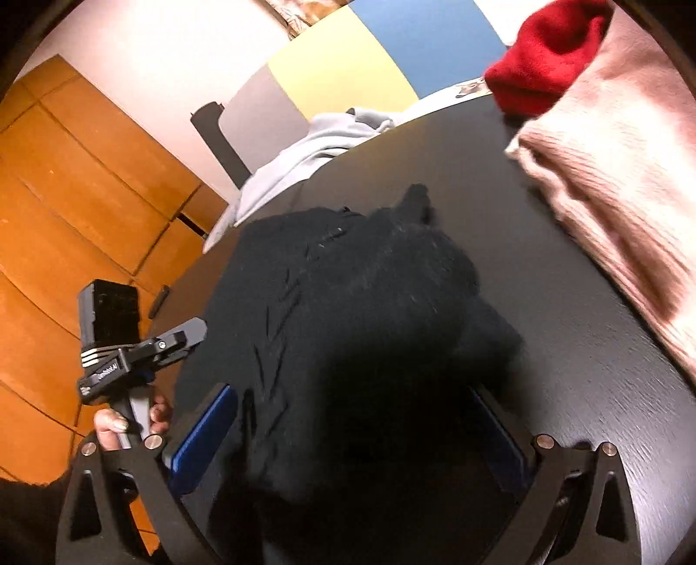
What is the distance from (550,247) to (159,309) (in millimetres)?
1127

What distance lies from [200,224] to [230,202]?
0.272 metres

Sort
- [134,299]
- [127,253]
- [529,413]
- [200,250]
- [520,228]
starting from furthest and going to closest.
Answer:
[200,250], [127,253], [134,299], [520,228], [529,413]

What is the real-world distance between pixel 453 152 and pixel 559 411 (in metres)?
0.263

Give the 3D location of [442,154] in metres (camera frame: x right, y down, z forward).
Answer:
(0.105, -0.165, 0.249)

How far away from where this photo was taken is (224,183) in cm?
136.0

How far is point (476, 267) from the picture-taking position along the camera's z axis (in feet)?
0.519

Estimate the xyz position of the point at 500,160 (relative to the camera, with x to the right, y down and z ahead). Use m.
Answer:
(0.141, -0.132, 0.191)

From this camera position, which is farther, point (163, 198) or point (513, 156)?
point (163, 198)

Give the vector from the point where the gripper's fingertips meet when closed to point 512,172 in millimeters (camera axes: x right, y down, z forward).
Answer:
(139, -148, 46)

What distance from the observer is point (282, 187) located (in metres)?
0.723

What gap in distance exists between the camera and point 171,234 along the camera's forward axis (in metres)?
1.160

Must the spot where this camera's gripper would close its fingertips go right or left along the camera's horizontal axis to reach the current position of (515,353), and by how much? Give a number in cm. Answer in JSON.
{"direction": "right", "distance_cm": 8.6}

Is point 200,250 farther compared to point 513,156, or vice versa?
point 200,250

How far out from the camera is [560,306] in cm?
11.1

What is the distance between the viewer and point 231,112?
830mm

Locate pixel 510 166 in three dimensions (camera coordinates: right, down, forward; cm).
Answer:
(14.3, -12.0, 17.9)

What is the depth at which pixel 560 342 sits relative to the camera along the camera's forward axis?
0.340ft

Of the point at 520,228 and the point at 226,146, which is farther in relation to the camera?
the point at 226,146

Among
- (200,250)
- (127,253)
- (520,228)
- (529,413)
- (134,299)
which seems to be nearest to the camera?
(529,413)

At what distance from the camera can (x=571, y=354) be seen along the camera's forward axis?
0.317 ft

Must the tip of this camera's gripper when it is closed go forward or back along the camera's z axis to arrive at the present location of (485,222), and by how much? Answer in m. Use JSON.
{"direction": "forward", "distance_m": 0.042}

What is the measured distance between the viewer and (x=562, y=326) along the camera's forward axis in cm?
10.6

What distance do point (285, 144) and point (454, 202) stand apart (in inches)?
36.69

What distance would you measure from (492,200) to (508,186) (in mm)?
21

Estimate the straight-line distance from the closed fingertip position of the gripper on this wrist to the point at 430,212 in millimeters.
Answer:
158

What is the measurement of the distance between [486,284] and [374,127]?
771 mm
